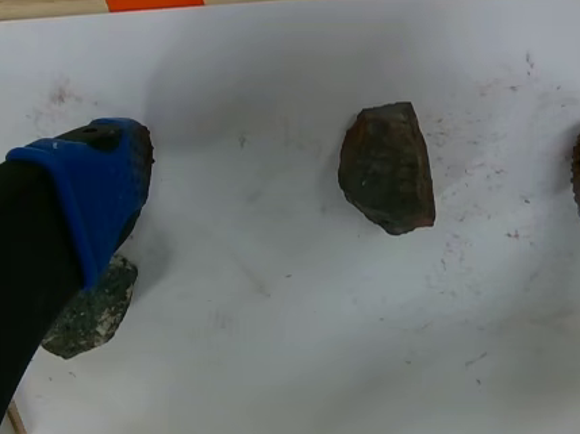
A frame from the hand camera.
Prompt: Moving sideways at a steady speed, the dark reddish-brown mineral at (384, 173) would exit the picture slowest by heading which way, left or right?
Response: Left.

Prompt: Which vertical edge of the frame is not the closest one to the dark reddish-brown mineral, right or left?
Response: Left.

